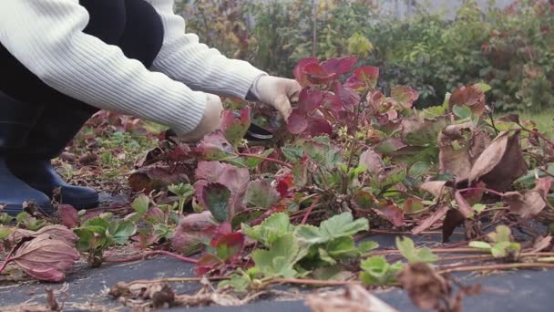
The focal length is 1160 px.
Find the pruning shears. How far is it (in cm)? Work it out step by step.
Pixel: (249, 135)
Edge pixels: (166, 130), (272, 133)
Span in the image = √((272 - 166)² + (133 - 130)²) = 106 px
Actual span ≈ 21.4 cm
Distance from the camera = focal length · actual span / span in the image = 1160 · 21.4 / 106 = 234.2 cm
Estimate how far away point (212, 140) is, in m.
1.989
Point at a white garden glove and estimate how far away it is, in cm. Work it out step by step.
Pixel: (277, 93)
Edge pixels: (253, 83), (297, 101)
Span in the image = √((297 - 253)² + (101 - 83)²) = 48 px
Actual span ≈ 9.5 cm
Distance from the camera = focal length · actual span / span in the image = 1160 · 9.5 / 48 = 229.6 cm
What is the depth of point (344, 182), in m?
1.765
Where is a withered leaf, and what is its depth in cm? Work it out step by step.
Pixel: (46, 257)
Edge pixels: (13, 256), (78, 258)
Span in the image = √((78 - 13)² + (258 - 256)²) = 65 px
Actual span ≈ 10.0 cm
Distance from the camera = focal length · actual span / span in the image = 1160 · 10.0 / 65 = 178.5 cm
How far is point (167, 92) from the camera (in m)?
2.232
